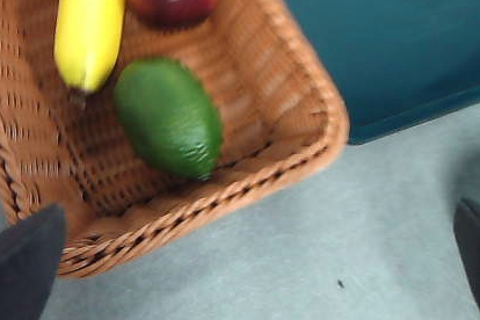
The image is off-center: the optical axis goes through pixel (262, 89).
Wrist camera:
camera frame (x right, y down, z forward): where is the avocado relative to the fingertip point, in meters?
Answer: (-0.056, -0.014, 0.184)
